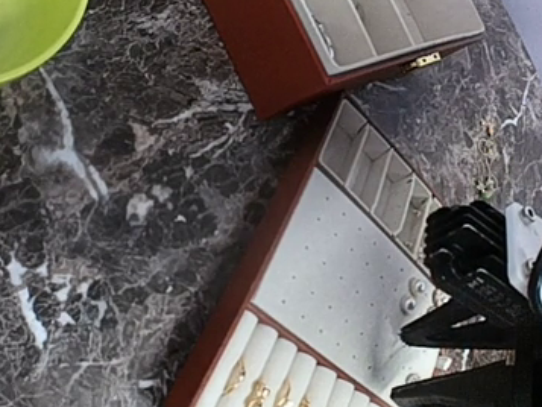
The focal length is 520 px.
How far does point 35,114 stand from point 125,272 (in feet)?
0.274

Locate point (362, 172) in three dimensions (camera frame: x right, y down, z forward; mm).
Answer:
(55, -19, 313)

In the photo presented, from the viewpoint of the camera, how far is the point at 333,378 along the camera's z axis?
26.4 cm

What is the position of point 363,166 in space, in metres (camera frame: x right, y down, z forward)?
(0.057, -0.022, 0.315)

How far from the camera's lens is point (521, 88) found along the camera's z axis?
0.581 m

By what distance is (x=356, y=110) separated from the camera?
32.4 cm

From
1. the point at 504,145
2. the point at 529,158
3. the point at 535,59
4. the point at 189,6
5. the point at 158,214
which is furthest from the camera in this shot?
the point at 535,59

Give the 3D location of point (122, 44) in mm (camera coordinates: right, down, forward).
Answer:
(-76, -83, 254)

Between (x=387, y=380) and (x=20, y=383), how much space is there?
0.200 meters

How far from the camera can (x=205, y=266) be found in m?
0.257

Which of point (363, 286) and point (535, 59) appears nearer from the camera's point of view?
point (363, 286)

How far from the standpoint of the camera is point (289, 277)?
25.9 centimetres

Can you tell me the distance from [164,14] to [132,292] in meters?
0.154

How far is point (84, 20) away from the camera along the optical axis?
0.242m

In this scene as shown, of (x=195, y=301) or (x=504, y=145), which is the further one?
(x=504, y=145)

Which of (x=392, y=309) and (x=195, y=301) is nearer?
(x=195, y=301)

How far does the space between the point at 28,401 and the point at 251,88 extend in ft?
0.663

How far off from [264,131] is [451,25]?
226mm

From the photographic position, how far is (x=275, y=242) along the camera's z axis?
259 mm

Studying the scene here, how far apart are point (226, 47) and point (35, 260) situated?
16.4 centimetres

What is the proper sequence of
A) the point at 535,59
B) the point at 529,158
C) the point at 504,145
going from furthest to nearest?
1. the point at 535,59
2. the point at 529,158
3. the point at 504,145

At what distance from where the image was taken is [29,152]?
0.695 feet

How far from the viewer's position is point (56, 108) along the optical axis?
224mm
